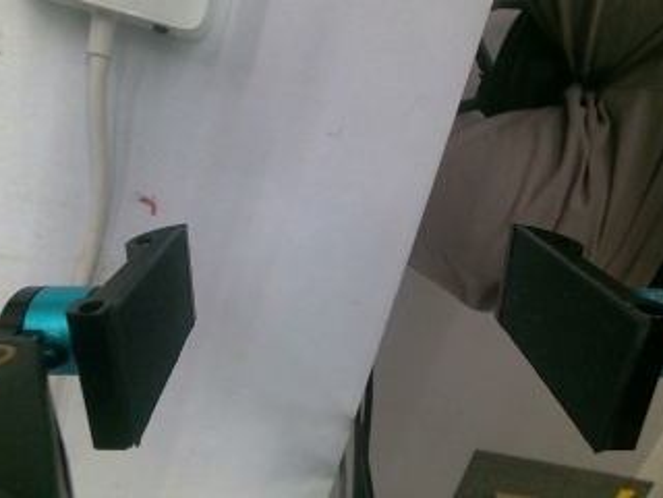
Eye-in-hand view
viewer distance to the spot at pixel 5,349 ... 0.064 metres
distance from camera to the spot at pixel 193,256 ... 0.239 metres
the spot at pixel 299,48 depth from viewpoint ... 0.219 metres
